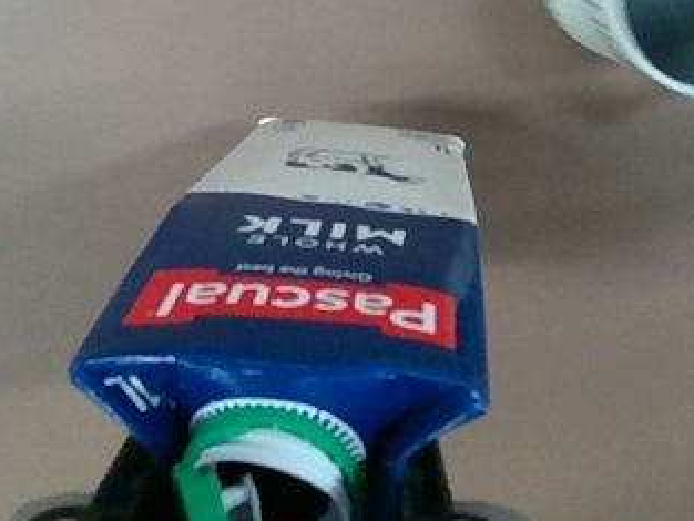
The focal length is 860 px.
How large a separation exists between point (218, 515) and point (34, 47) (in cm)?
30.3

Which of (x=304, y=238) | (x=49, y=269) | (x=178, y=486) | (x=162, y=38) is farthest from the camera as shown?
(x=49, y=269)

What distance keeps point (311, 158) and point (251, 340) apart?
0.301 feet

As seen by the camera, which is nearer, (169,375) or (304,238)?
(169,375)

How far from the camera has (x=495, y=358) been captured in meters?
0.43

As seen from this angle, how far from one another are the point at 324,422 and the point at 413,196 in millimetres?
78

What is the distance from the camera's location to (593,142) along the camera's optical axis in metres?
0.40

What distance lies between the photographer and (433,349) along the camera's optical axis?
0.14 metres

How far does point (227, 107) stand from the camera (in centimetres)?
38.3

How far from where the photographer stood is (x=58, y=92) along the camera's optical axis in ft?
1.24

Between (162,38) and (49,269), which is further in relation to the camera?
(49,269)

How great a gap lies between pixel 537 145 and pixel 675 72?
0.08 metres

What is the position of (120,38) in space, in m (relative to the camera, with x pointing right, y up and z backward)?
(-0.100, 0.098, -0.371)

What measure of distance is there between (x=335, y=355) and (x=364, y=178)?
0.264 feet

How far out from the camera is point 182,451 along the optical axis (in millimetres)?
140

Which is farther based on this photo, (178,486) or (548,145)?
(548,145)

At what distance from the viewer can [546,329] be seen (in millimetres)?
428

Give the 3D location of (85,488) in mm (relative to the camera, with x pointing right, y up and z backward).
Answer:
(-134, -116, -452)

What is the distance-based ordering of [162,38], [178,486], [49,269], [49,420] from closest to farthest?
[178,486] → [162,38] → [49,269] → [49,420]

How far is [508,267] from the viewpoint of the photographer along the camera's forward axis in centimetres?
41.5

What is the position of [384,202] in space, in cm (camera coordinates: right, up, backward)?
(0.8, 1.3, -19.1)

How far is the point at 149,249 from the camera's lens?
0.16 metres

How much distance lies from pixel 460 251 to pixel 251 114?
0.754 feet
